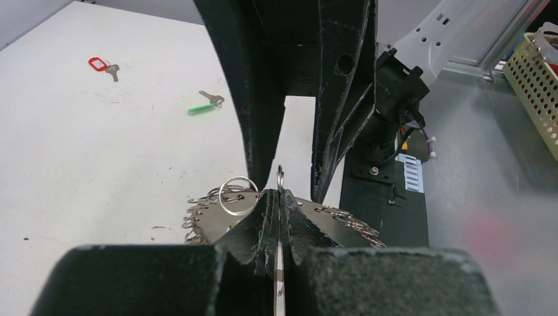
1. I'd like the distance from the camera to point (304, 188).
42.8 cm.
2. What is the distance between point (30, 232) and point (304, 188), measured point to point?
36.3 cm.
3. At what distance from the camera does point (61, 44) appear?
59.0 cm.
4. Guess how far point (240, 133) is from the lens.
48.1 cm.
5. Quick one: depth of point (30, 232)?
35.9 cm.
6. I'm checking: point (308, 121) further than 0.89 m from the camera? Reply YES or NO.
NO.
